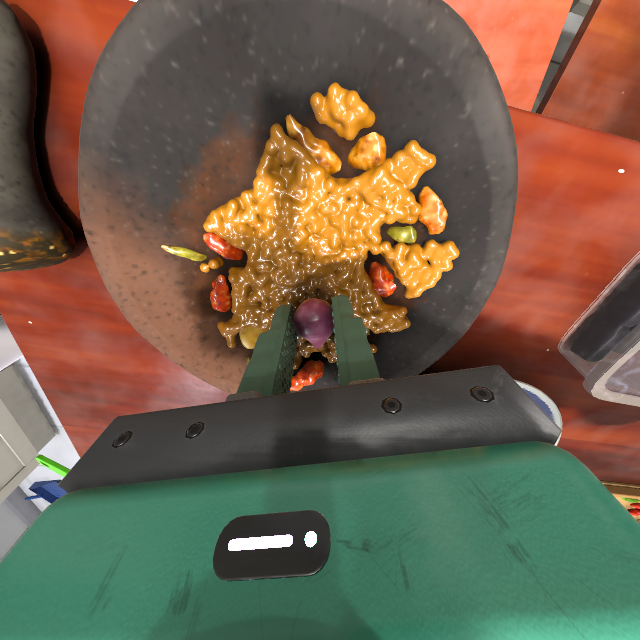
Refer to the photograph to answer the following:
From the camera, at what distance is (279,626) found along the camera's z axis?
0.102ft

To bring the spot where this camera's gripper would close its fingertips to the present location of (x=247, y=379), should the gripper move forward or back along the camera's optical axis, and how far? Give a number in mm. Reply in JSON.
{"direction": "back", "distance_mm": 58}

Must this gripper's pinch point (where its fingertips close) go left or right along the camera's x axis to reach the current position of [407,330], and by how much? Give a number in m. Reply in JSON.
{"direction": "right", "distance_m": 0.063}

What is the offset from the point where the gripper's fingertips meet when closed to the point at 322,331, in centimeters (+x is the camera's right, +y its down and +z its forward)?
(0.5, 1.1, -1.4)

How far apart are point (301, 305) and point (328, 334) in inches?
0.92

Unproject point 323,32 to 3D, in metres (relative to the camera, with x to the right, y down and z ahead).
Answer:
(0.001, -0.106, 0.088)

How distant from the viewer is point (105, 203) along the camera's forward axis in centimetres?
11.3

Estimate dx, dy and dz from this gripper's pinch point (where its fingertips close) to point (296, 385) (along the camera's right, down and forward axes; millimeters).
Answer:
(-14, 52, 22)

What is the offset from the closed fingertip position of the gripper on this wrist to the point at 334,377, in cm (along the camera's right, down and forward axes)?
(1.4, 4.7, 2.8)

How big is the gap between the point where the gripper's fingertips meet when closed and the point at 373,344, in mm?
50

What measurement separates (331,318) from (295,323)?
0.021m

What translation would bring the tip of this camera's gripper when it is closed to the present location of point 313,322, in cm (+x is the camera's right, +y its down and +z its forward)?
(0.0, 0.5, -1.7)

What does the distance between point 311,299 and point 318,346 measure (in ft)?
0.105

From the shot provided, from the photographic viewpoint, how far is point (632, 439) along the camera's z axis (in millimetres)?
315

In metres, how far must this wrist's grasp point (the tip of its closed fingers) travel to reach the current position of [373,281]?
0.043

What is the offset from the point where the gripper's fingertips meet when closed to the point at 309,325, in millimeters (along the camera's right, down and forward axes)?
(-2, 7, -16)

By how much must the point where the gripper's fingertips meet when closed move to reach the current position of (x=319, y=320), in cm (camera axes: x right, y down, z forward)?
(0.3, 0.4, -1.7)

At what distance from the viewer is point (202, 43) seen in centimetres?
8.9

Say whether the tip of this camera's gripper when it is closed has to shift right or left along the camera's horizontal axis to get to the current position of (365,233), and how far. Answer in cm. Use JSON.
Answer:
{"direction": "right", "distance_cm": 2.9}

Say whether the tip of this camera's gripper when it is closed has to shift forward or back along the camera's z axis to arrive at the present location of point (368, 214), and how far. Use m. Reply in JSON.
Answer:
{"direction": "back", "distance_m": 0.021}
